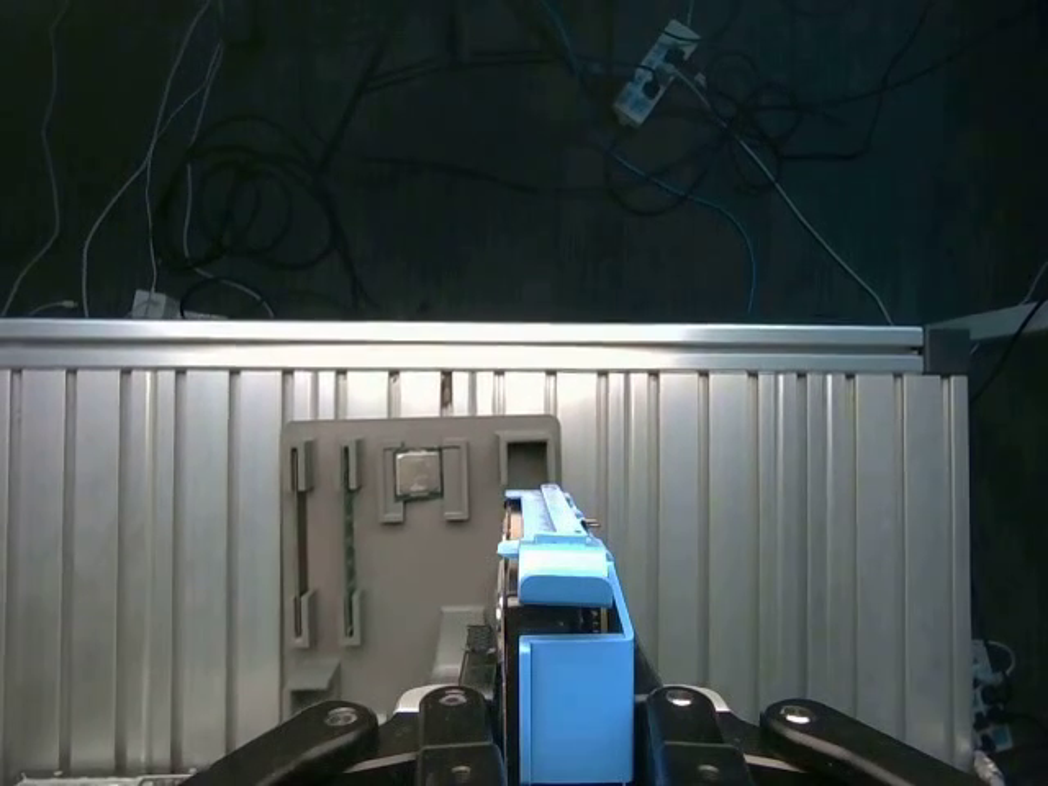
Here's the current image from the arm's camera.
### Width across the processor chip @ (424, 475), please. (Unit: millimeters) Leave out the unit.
32

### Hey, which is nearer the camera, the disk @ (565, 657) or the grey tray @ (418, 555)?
disk

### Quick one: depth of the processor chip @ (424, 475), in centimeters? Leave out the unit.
48

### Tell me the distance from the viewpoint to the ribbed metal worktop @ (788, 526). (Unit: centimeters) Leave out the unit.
51

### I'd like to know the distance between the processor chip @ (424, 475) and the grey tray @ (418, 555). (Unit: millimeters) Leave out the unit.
61

